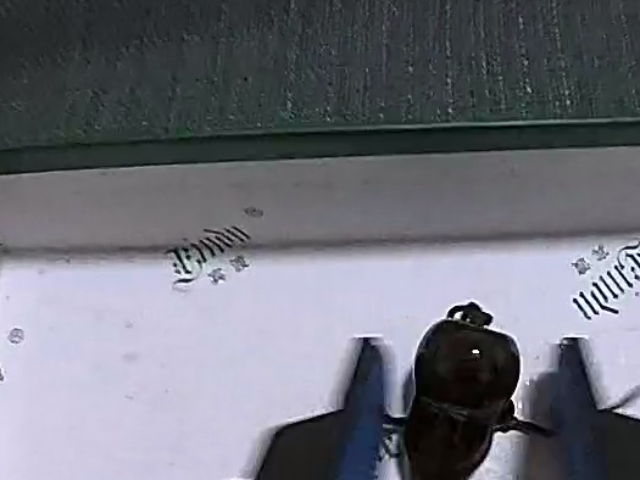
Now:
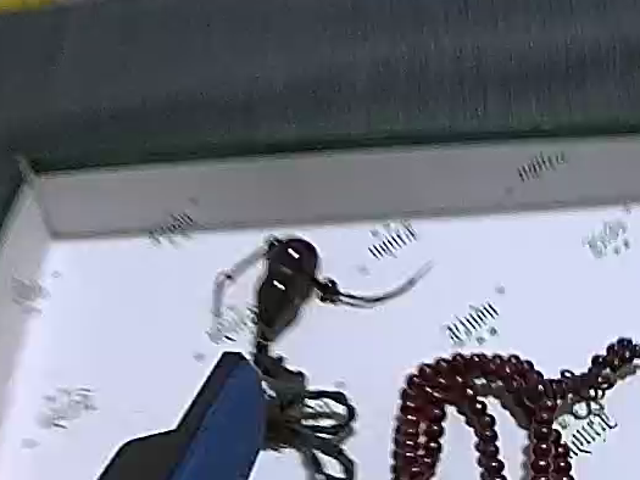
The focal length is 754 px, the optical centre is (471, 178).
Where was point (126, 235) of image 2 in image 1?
[124, 259]
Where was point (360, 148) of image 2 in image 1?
[581, 139]
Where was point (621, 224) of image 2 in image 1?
out of view
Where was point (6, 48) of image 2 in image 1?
out of view
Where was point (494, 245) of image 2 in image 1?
out of view
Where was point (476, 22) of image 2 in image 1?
out of view
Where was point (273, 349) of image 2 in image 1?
out of view
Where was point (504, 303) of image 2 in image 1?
out of view
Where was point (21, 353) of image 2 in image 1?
out of view
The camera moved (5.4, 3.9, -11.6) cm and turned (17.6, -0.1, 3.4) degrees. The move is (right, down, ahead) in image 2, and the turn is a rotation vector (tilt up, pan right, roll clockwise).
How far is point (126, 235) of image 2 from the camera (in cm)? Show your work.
Same point in image 1: (124, 259)
Lens distortion: too large to triangulate
Depth: about 23.8 cm
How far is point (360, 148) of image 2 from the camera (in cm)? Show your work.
Same point in image 1: (581, 139)
Lens distortion: small
Corrected for the turn = (581, 139) rotated by (-17.6, 0.1, -3.4) degrees = (590, 368)
Parallax in x = 590 - 360 = 230 px
Pixels from centre = 590 - 471 = 119 px
Depth = (focal length * move right - pixels from centre * move ahead) / parallax = (754 * 5.4 - 119 * (-11.6)) / 230 = (4071.6 - (-1380.4)) / 230 = 5452 / 230 = 23.7 cm
